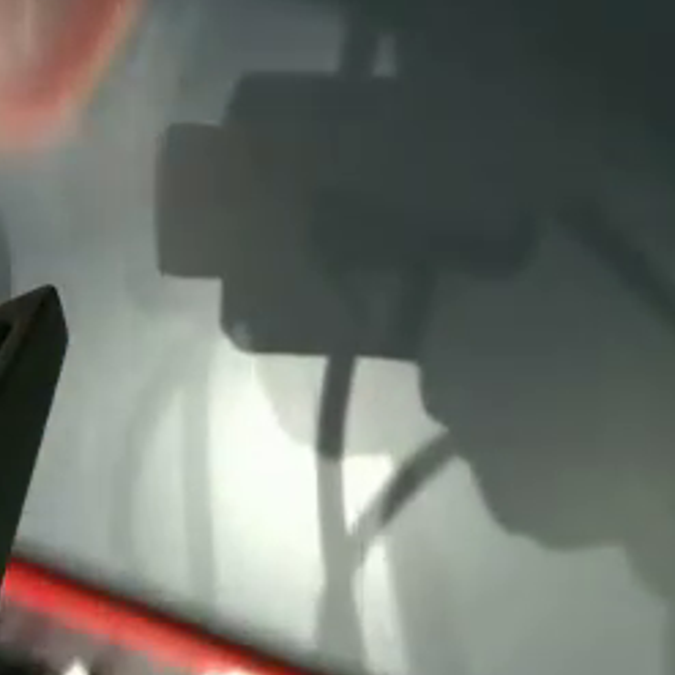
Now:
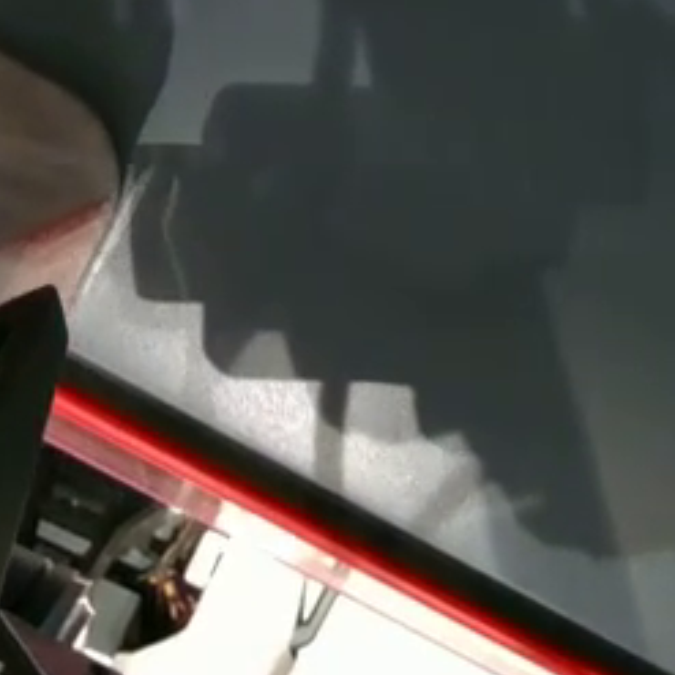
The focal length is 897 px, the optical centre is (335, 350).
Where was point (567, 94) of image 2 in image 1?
[324, 248]
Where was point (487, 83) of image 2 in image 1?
[253, 247]
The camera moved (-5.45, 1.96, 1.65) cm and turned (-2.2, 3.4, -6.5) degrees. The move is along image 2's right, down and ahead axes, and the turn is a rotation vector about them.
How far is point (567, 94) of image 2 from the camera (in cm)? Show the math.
Same point in image 1: (324, 248)
Lens distortion: small
Without the rotation = (324, 248) rotated by (2.2, -3.4, 6.5) degrees = (284, 209)
Shift in x = 284 - 567 = -283 px
Pixels from centre = 284 - 335 = -51 px
Depth = (focal length * move right - pixels from centre * move ahead) / shift = (897 * (-5.45) - (-51) * 1.65) / (-283) = (-4888.65 - (-84.15)) / (-283) = -4804.5 / (-283) = 17.0 cm
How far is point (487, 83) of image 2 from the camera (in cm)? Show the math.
Same point in image 1: (253, 247)
Lens distortion: small
Without the rotation = (253, 247) rotated by (2.2, -3.4, 6.5) degrees = (213, 199)
Shift in x = 213 - 487 = -274 px
Pixels from centre = 213 - 335 = -122 px
Depth = (focal length * move right - pixels from centre * move ahead) / shift = (897 * (-5.45) - (-122) * 1.65) / (-274) = (-4888.65 - (-201.3)) / (-274) = -4687.35 / (-274) = 17.1 cm
